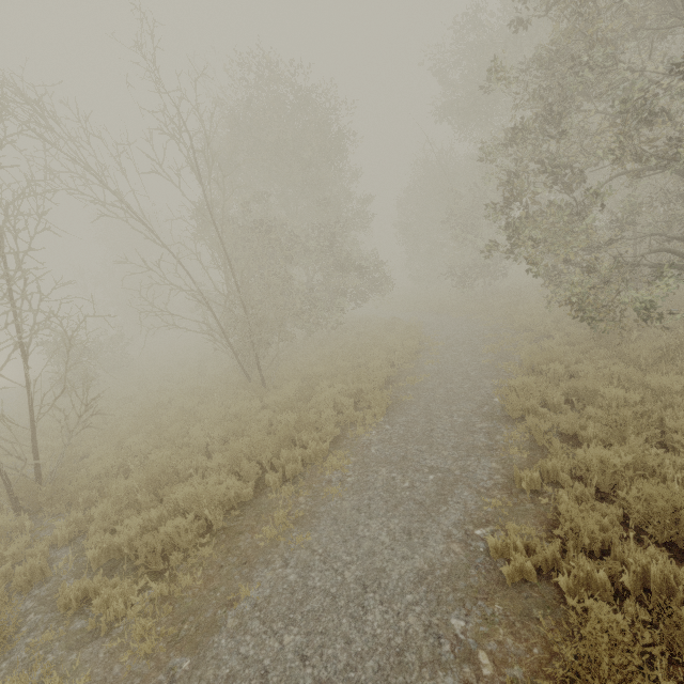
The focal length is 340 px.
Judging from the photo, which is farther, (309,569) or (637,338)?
(637,338)

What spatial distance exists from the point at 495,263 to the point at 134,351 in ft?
102

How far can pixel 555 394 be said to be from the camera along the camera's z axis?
7805mm

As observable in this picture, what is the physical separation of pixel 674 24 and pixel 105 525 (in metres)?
15.7

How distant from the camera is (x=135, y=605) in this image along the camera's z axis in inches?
179

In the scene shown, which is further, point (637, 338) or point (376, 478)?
point (637, 338)

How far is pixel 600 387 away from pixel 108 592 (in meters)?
8.94

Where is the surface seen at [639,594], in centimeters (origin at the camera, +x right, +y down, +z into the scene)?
(311, 264, 357)

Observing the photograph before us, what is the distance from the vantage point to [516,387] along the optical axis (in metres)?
7.98

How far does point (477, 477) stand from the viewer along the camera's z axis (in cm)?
590

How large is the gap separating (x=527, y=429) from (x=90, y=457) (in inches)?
407

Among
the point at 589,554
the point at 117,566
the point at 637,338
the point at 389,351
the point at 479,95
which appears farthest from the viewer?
the point at 479,95

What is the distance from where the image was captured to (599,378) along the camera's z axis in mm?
7824

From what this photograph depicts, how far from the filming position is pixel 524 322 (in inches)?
578

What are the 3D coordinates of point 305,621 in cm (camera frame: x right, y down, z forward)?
(-43, 325, 398)

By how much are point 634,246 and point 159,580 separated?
17484 mm

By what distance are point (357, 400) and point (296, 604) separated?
6.37 metres

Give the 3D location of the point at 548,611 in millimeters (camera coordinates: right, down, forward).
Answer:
(2172, 2834, 3592)

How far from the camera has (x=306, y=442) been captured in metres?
8.07

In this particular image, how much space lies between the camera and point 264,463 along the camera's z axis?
7.00 m

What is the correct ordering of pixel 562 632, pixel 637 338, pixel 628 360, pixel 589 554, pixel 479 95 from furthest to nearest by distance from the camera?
pixel 479 95, pixel 637 338, pixel 628 360, pixel 589 554, pixel 562 632

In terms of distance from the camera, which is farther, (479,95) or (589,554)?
(479,95)
